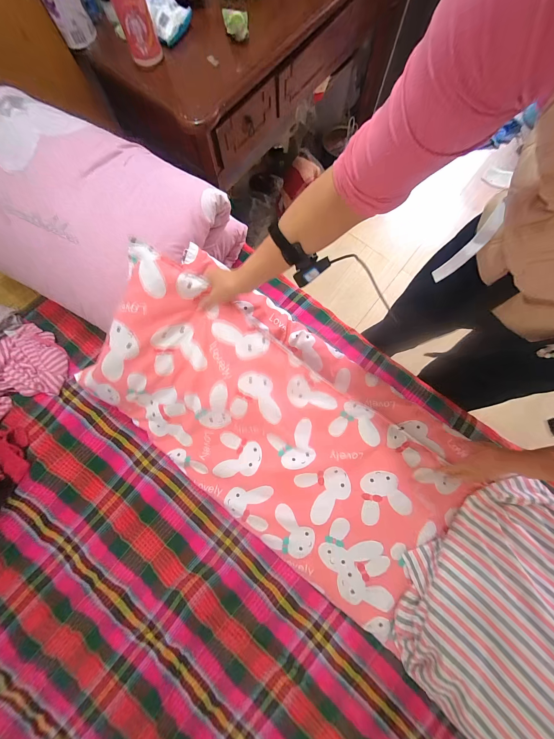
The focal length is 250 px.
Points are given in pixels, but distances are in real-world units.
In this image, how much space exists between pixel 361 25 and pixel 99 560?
1.962m

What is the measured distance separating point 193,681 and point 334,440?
0.693 metres

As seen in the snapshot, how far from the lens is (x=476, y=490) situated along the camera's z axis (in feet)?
1.987

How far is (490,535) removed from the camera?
0.565 metres

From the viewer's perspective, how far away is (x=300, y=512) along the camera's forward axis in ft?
1.992

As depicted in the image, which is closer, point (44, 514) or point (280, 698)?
point (280, 698)

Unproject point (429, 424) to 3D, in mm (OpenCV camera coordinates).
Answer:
(408, 148, 665)

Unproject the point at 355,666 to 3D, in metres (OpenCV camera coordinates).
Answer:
(0.192, 0.731, 0.611)

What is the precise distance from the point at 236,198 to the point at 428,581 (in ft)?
5.600

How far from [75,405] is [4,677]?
0.676 m

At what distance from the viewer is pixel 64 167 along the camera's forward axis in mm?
545

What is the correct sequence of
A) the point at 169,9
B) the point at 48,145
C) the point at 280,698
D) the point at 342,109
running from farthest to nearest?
the point at 342,109
the point at 169,9
the point at 280,698
the point at 48,145

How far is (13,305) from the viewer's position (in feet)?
2.464

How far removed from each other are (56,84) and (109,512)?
120.9 cm

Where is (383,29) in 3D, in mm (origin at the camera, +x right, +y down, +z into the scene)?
(491, -1573, 1151)

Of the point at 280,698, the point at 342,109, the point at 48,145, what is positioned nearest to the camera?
the point at 48,145

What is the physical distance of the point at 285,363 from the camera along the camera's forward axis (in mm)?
582

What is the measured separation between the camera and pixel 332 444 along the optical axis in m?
0.614

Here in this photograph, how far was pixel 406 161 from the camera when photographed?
0.274 m

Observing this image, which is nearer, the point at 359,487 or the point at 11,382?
the point at 359,487

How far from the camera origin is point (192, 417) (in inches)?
24.67

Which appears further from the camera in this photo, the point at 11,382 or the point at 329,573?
the point at 11,382

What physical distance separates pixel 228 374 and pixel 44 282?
1.616 ft
